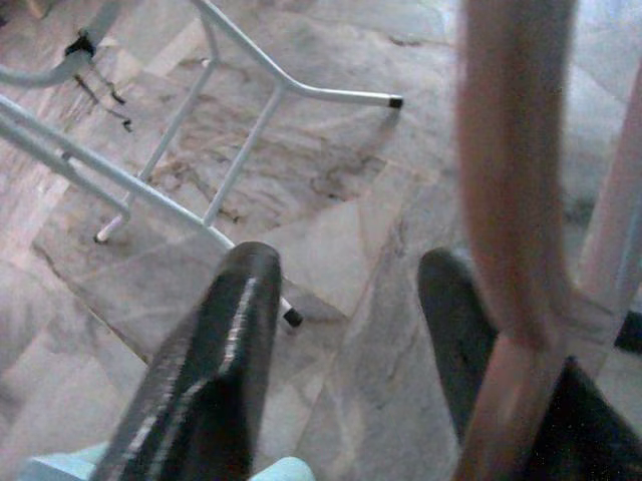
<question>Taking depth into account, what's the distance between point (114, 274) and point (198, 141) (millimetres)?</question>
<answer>Around 381 mm.</answer>
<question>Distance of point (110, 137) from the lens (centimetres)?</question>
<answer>Its depth is about 116.3 cm.</answer>
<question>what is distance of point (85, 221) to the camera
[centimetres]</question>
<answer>Roughly 106.7 cm from the viewpoint.</answer>
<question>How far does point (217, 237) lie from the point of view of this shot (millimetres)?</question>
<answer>Close to 752 mm.</answer>
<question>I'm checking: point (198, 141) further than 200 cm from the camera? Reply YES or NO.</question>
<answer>NO</answer>
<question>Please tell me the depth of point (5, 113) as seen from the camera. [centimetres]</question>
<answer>Maybe 52.0 cm.</answer>
